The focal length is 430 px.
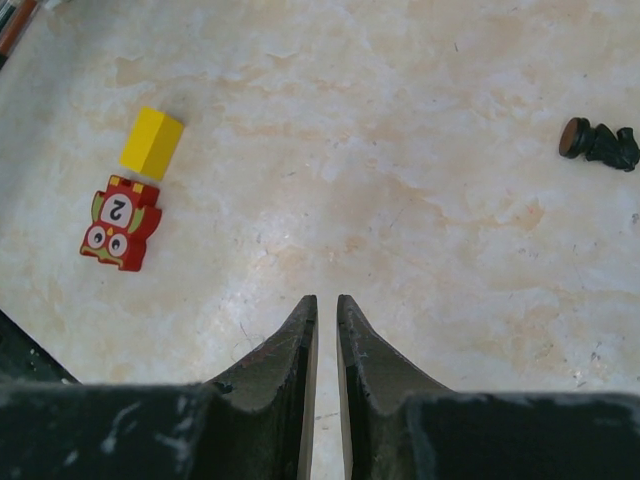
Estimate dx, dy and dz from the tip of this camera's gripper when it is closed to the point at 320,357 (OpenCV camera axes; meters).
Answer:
(-0.002, 0.058, 0.145)

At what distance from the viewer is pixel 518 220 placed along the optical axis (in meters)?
0.26

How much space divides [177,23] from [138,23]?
0.141 ft

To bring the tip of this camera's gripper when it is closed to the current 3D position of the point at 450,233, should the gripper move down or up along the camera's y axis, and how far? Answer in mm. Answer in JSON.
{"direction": "up", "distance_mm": 26}

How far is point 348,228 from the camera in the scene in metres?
0.30

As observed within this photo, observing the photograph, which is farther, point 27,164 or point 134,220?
point 27,164

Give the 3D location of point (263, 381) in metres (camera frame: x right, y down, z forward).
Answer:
(-0.010, 0.025, 0.078)

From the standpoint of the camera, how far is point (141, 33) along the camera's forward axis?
0.39 m

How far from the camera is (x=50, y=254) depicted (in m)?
0.39

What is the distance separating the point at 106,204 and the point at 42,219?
0.09 metres

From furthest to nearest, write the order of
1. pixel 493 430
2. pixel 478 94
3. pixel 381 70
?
pixel 381 70, pixel 478 94, pixel 493 430

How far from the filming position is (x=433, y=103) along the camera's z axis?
292 millimetres

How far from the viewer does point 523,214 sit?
0.861ft

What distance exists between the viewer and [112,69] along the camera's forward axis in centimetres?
39.5

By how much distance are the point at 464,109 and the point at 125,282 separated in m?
0.29

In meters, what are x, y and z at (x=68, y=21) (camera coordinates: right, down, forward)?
(-0.241, -0.210, 0.423)

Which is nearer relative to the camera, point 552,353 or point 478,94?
point 552,353

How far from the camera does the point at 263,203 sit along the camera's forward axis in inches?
12.78

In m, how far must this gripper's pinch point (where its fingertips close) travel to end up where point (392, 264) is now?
0.14

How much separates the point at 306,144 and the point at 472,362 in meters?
0.19

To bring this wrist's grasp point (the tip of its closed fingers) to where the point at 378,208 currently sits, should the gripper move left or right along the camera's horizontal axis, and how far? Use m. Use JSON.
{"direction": "right", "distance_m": 0.037}

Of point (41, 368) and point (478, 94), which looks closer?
point (478, 94)

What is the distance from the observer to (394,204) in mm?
291

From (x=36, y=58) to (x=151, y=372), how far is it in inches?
12.94

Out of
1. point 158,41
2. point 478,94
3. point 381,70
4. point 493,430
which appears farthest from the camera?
point 158,41

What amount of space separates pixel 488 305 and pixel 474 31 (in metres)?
0.18

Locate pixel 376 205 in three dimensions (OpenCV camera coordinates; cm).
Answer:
(3.9, -2.4, 29.5)
